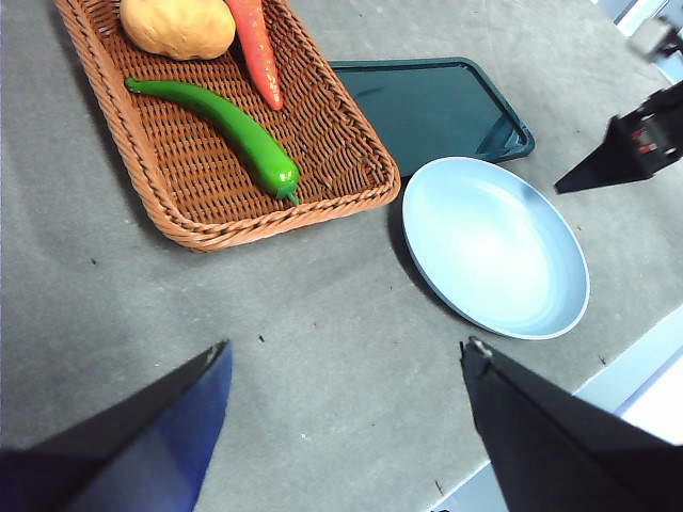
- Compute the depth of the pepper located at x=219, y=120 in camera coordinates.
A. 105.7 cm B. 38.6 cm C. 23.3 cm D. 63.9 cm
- B
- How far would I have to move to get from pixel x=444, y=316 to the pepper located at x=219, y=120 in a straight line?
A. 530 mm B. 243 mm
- B
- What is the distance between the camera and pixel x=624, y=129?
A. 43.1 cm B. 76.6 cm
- A
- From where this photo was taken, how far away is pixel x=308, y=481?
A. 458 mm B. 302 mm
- B
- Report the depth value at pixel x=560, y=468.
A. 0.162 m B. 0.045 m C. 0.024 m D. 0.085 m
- D
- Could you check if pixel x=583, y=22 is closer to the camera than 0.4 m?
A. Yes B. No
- B
